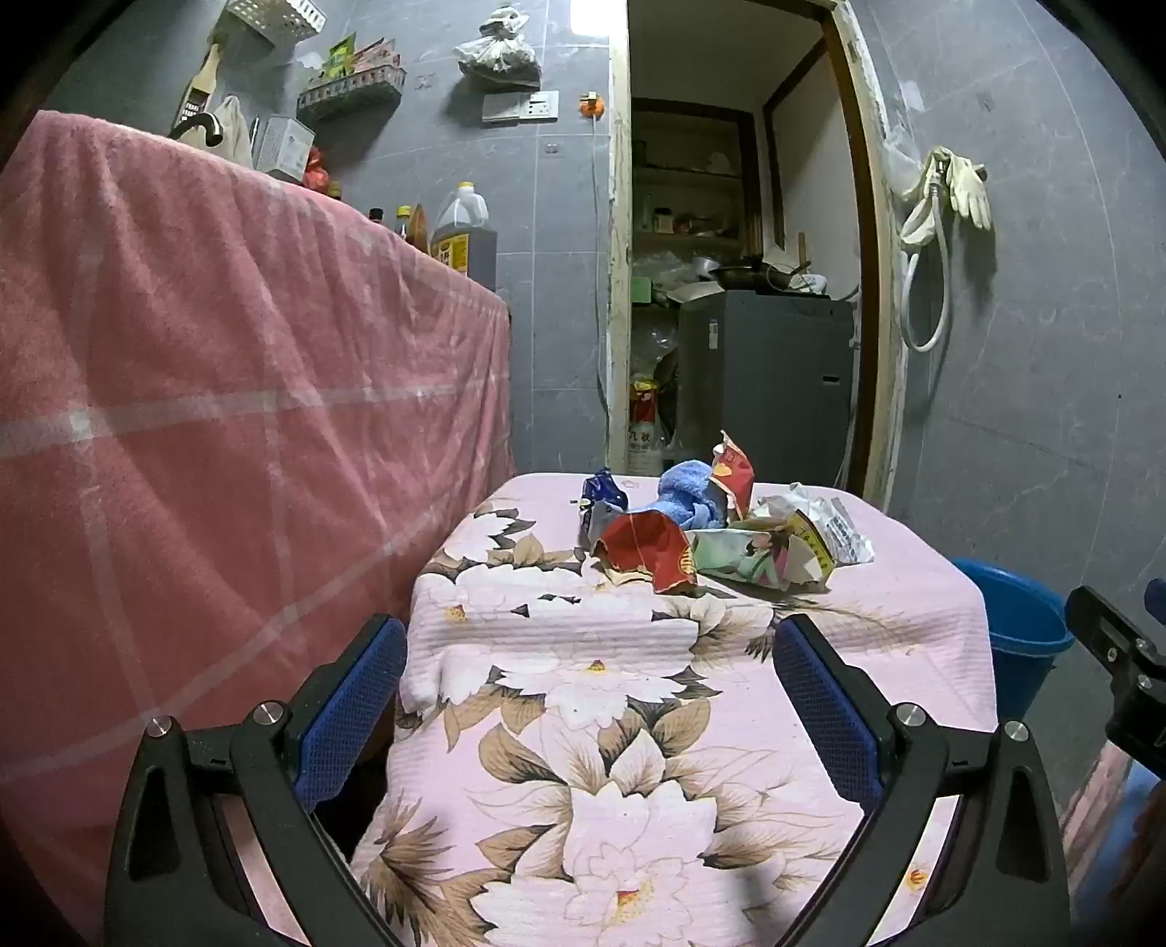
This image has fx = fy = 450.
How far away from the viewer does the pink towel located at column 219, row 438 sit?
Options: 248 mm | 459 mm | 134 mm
134 mm
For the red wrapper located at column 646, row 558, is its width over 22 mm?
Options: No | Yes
Yes
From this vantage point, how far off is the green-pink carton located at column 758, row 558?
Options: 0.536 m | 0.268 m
0.268 m
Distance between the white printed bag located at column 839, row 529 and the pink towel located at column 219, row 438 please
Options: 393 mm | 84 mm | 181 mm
393 mm
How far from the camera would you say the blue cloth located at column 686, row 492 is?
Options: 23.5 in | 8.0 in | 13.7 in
13.7 in
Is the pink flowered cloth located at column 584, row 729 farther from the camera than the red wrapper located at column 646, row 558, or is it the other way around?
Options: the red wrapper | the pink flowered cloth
the red wrapper
